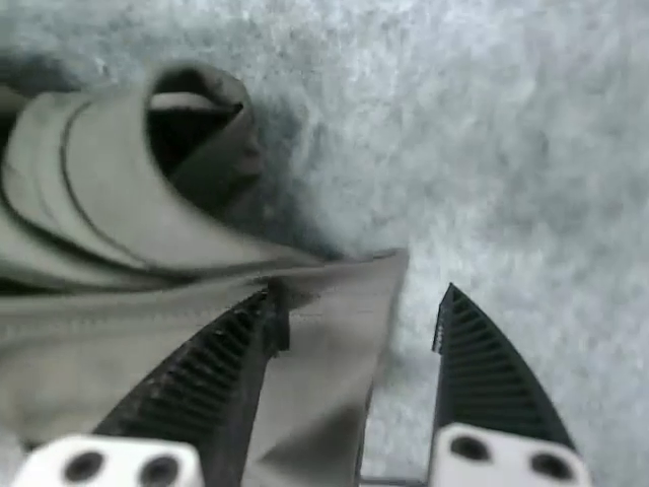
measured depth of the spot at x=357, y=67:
12.1 cm
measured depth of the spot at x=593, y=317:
14.9 cm
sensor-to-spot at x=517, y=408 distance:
8.5 cm
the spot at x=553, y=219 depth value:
13.6 cm
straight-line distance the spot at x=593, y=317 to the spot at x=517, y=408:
8.2 cm
